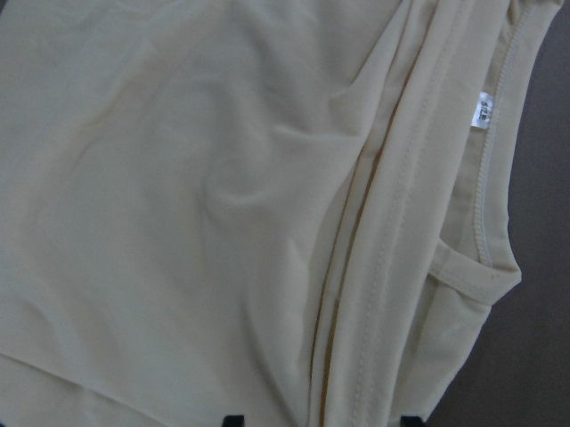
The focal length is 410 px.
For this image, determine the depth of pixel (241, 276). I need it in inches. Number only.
7.8
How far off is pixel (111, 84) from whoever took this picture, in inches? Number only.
8.3
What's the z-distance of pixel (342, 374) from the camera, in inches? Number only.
7.5
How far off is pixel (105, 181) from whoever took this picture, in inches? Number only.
7.9
